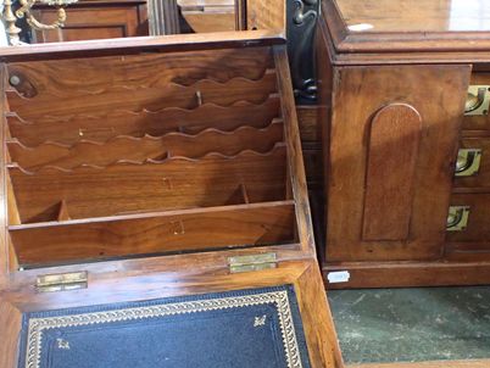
direct distance the brass hinge plate at pixel (61, 282)–pixel (301, 336)	25.2 centimeters.
pixel (190, 18) to the wooden partition slot at pixel (155, 233) straight line	38.4 centimeters.
camera range to pixel (447, 276)	109.1 centimeters.
more remote of pixel (190, 18) and the wooden partition slot at pixel (155, 233)	Pixel (190, 18).
